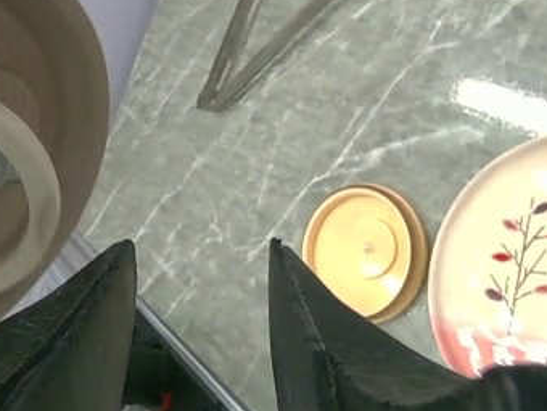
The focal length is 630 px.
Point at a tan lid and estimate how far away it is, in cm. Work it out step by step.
Position in the image: (364, 244)
Edge pixels: (324, 201), (416, 294)
Size in the image = sqrt((416 - 324)^2 + (294 - 201)^2) = 131 px
Actual size ≈ 10.9 cm
Depth = focal length * actual size / size in the image = 630 * 10.9 / 131 = 52.4 cm
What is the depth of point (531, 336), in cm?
41.1
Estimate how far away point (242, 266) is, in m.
0.620
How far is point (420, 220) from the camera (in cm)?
48.9
